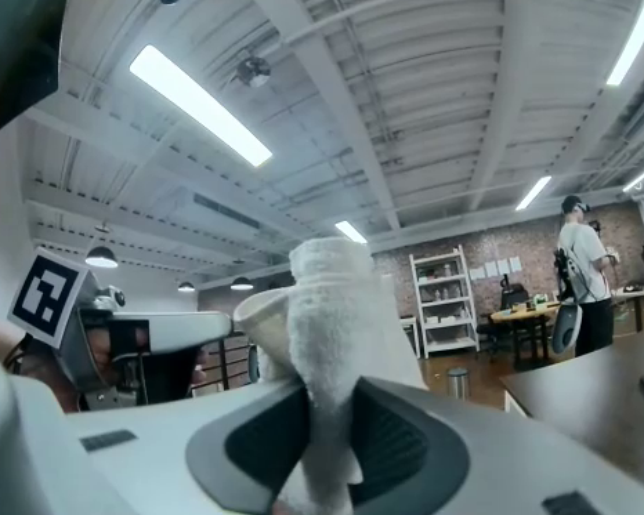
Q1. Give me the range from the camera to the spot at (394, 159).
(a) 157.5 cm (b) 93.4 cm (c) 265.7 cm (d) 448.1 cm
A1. c

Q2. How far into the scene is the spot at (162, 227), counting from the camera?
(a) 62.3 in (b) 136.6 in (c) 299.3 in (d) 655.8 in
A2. b

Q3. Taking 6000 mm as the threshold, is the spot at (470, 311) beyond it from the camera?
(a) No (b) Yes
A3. a

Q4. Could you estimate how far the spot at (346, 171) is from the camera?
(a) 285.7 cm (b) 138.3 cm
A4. a

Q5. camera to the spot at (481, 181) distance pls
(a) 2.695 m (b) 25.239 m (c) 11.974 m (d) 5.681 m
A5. a

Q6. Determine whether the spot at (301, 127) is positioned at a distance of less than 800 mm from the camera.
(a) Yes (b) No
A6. b

